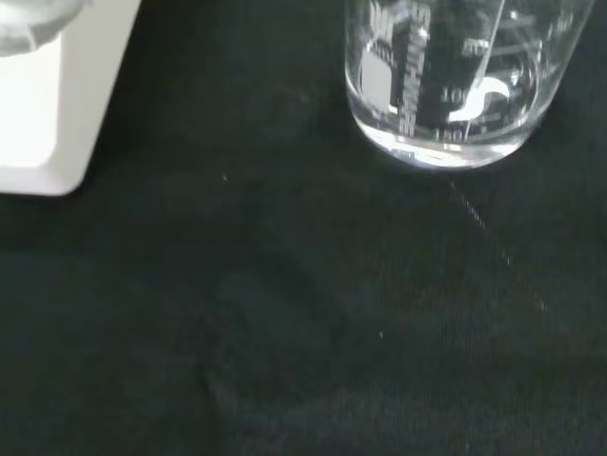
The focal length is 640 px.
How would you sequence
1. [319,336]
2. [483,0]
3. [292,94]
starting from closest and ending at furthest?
[483,0]
[319,336]
[292,94]

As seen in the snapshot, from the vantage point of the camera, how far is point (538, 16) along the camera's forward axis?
14.9 cm

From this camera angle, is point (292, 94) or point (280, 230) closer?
point (280, 230)

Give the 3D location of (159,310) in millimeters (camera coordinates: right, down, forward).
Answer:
(-40, 23, 178)

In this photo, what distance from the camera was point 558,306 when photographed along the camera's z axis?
17.3 centimetres

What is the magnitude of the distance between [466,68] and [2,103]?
12.7 centimetres

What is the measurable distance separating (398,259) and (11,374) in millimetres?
109

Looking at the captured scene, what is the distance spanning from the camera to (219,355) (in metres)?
0.171

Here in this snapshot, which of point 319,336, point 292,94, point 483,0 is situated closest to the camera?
point 483,0

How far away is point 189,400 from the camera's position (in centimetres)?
16.6

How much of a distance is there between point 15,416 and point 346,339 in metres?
0.088

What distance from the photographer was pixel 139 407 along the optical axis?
0.165 metres

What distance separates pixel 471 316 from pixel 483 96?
0.058 meters

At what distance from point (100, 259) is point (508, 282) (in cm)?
11.5

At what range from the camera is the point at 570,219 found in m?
0.185

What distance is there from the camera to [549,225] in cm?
18.5

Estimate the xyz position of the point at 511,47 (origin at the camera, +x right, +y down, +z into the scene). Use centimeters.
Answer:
(5.0, -4.3, 15.5)

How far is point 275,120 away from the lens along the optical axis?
0.684 ft

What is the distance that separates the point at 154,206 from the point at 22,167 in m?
0.038

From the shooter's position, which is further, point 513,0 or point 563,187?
point 563,187

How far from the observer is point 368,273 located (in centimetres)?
18.0

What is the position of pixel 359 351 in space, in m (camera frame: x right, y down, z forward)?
(0.015, 0.033, 0.169)
